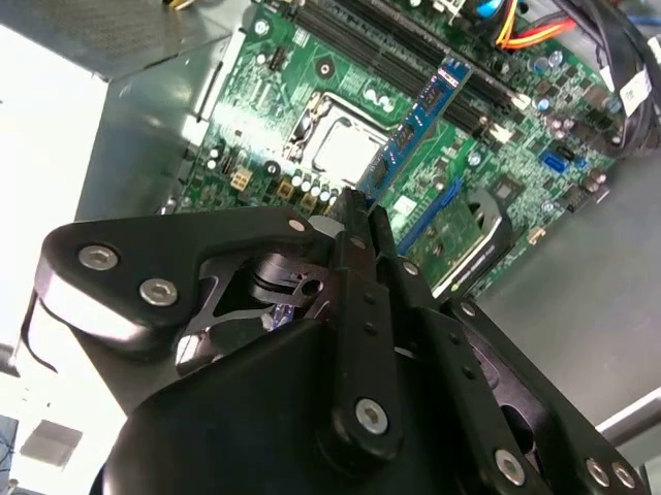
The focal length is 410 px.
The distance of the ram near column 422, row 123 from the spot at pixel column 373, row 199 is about 3.4cm.
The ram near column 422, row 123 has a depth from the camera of 15.3cm.
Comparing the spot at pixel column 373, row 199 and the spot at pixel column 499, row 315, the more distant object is the spot at pixel column 499, row 315.
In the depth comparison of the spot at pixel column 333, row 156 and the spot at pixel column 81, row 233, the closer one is the spot at pixel column 81, row 233.
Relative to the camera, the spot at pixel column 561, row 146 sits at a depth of 25.6cm.
